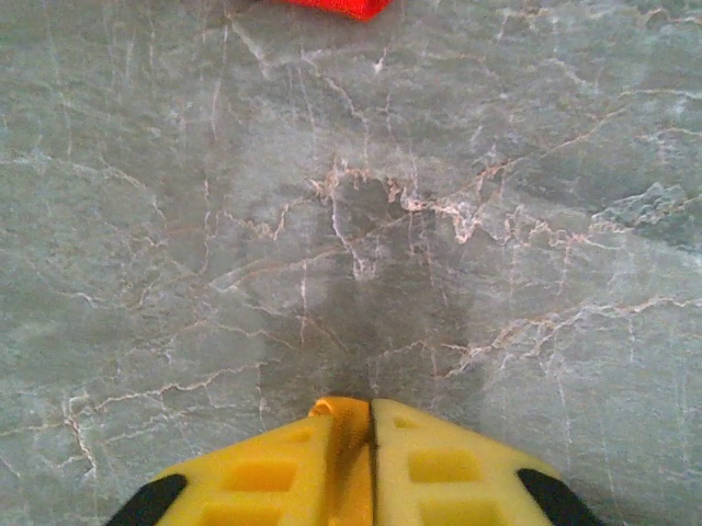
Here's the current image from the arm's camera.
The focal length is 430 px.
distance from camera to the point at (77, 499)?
The camera sees the point at (77, 499) at a depth of 0.112 m.

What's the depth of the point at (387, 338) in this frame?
The range from the camera to the point at (387, 338) is 0.102 m.

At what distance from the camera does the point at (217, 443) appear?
The z-distance from the camera to the point at (217, 443) is 0.108 m.

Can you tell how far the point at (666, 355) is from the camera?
In camera coordinates, the point at (666, 355) has a depth of 0.099 m.

